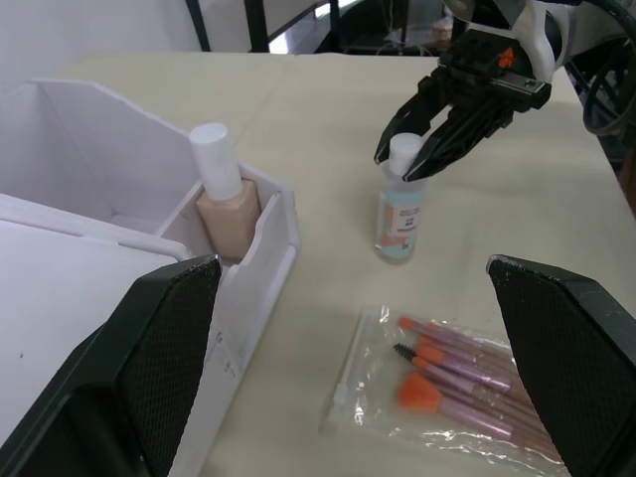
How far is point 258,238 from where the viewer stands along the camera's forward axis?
0.841ft

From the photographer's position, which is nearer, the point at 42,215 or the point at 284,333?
the point at 42,215

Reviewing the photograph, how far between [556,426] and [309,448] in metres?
0.176

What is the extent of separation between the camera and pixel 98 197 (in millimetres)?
330

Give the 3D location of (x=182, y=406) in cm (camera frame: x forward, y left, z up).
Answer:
(7.5, 2.6, -3.3)

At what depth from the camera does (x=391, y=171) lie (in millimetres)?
266

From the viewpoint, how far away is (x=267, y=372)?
10.03 inches

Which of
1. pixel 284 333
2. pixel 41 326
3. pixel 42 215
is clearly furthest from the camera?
pixel 284 333

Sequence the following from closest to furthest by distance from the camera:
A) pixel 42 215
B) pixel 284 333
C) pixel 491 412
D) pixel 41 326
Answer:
pixel 41 326
pixel 42 215
pixel 491 412
pixel 284 333

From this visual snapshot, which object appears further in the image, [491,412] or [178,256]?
[491,412]

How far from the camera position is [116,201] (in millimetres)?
334

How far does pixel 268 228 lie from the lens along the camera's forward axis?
10.51 inches

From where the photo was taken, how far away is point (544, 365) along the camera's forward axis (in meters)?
0.077

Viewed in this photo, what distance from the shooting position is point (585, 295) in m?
0.071

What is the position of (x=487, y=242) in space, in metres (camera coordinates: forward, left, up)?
(0.323, -0.140, -0.008)

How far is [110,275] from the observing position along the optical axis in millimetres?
161

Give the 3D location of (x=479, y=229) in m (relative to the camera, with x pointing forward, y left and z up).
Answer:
(0.335, -0.139, 0.004)

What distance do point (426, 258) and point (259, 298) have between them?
0.452 ft

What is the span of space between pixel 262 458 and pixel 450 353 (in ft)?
0.429

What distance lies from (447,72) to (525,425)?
22.9 cm

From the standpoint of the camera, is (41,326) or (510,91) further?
(510,91)

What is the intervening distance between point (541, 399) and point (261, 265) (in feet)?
0.663
